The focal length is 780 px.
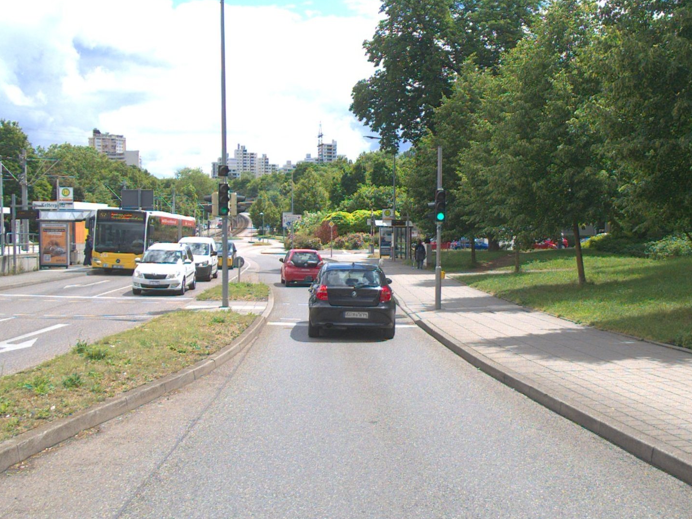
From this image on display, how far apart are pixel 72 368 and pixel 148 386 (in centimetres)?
141

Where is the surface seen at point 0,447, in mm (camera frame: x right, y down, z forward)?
(-2559, 1332, 5879)

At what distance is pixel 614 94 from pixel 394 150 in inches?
1471

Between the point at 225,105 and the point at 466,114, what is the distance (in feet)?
74.9

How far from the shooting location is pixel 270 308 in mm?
21158

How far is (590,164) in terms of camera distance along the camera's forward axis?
22187mm

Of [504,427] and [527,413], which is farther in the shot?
[527,413]

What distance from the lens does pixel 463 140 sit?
40.4m

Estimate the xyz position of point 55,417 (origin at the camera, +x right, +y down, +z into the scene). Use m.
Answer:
(-2.56, 1.33, 6.98)

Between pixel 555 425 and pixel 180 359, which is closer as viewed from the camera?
pixel 555 425

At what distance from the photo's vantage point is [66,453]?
250 inches

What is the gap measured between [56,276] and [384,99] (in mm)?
24861

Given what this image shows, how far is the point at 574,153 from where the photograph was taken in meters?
21.8

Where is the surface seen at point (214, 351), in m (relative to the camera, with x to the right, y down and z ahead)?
(-1.95, 1.31, 11.69)

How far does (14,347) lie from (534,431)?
31.2ft

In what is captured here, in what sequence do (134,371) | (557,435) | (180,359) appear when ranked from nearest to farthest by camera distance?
(557,435) < (134,371) < (180,359)

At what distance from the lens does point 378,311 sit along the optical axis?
14.4 meters

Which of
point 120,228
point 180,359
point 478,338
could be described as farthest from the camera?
point 120,228

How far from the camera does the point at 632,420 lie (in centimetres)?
715

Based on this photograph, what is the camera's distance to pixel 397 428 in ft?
24.0

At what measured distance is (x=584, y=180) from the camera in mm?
21997

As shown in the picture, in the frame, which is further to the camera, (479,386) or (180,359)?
(180,359)

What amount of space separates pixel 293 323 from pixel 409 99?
3516 centimetres
